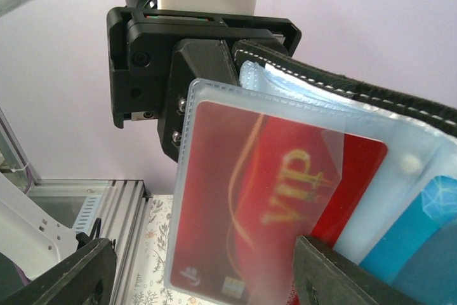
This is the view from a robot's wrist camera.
* **distance from fingertips to the red card at pixel [264, 183] (cm):** 3.3
